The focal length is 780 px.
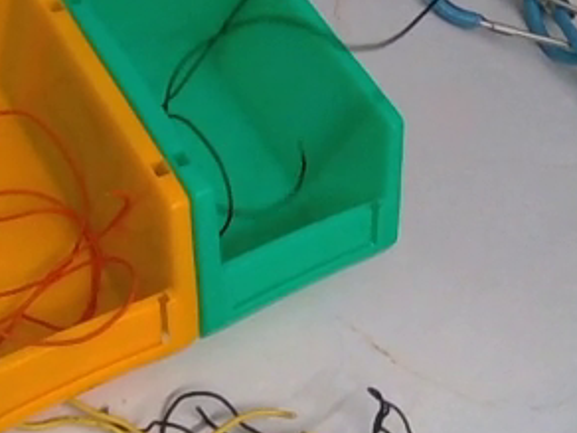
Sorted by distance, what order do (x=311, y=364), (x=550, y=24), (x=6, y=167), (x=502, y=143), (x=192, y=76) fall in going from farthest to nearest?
1. (x=550, y=24)
2. (x=502, y=143)
3. (x=192, y=76)
4. (x=311, y=364)
5. (x=6, y=167)

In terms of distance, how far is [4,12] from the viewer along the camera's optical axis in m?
0.335

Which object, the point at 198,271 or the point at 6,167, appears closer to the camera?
the point at 198,271

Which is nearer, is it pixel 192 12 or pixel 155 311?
pixel 155 311

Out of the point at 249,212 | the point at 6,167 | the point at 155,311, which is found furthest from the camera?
the point at 249,212

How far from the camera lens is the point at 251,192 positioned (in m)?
0.406

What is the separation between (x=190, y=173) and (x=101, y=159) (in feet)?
0.146

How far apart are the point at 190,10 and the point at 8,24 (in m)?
0.107

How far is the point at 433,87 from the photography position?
1.688ft

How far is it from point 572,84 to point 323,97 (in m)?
0.264

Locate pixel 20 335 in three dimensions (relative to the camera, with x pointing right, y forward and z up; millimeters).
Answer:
(-112, 314, -50)

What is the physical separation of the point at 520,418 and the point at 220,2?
0.857 ft

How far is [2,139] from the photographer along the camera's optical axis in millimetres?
358

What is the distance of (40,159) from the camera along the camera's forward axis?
36.0 centimetres

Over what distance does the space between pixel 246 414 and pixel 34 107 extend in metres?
0.170

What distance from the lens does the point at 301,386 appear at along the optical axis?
1.204 feet

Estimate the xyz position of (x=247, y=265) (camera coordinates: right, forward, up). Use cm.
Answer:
(-1.8, 32.9, -2.1)

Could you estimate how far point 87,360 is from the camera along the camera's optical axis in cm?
28.7

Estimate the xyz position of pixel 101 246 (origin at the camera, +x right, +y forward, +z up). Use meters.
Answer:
(-0.084, 0.341, -0.013)

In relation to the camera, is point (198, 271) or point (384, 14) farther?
point (384, 14)

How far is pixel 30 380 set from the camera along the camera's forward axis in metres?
0.271

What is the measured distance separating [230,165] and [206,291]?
11.1 centimetres

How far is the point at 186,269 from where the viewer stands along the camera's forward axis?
304 mm
